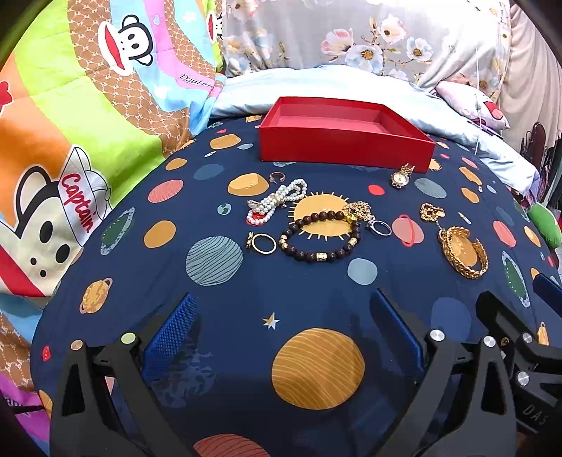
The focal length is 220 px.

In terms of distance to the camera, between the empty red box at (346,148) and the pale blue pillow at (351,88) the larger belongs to the pale blue pillow.
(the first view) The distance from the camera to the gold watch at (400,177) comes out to 23.1 cm.
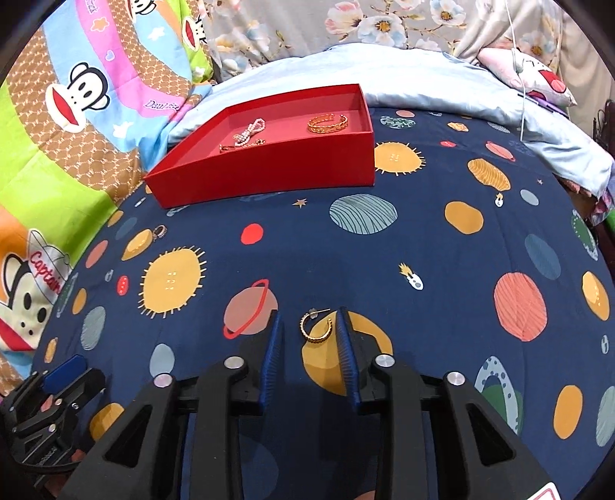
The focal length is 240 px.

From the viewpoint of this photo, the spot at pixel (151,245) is 20.6 cm away.
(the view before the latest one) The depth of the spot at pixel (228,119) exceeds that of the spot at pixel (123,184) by 20.5 cm.
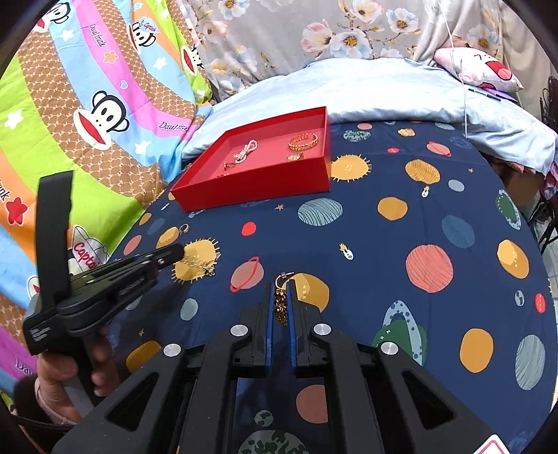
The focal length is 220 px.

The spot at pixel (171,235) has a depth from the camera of 31.0 cm.
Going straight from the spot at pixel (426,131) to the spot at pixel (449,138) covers 4.9 cm.
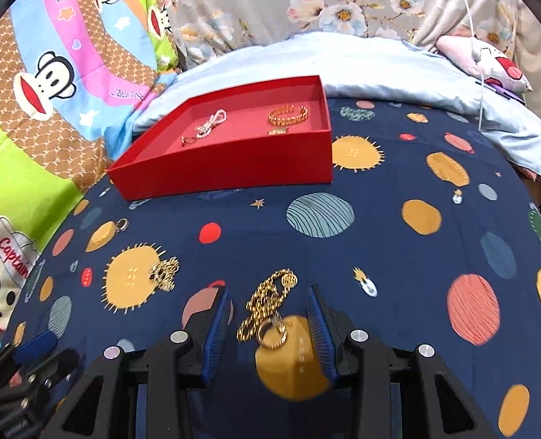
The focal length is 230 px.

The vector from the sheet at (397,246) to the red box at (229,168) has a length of 14.6 cm.
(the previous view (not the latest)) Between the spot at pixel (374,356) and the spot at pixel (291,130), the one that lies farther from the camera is the spot at pixel (291,130).
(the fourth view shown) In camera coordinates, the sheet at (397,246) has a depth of 13.9 cm.
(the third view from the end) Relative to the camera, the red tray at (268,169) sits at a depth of 19.0 cm.
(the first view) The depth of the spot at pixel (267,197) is 22.0 cm.
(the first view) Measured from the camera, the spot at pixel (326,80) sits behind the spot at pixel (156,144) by 48.1 cm.
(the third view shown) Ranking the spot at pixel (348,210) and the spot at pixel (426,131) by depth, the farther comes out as the spot at pixel (426,131).
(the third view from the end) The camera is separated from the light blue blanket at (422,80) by 37.5 cm.
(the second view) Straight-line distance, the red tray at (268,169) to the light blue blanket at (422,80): 47.2 cm.
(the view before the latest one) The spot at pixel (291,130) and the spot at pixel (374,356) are 45.2 cm apart.
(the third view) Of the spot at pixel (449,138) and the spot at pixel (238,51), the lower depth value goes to the spot at pixel (449,138).
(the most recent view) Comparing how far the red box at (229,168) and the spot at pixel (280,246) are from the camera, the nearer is the spot at pixel (280,246).
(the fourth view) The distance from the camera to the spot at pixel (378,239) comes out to 14.6 cm.
